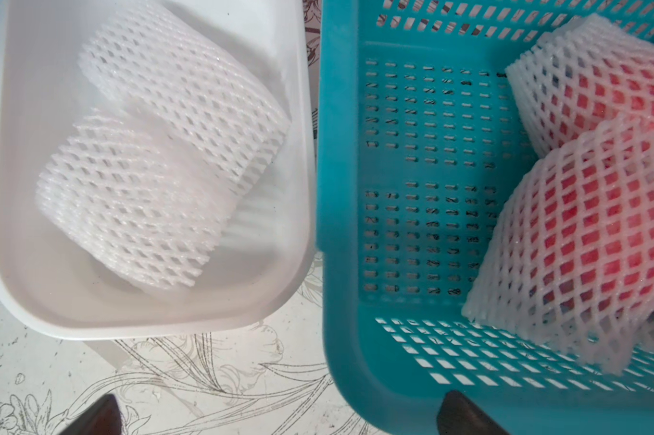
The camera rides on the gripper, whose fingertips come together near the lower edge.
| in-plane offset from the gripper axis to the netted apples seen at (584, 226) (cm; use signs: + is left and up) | (-15.6, 1.4) |
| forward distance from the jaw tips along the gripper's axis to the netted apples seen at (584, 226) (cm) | 8.9 |
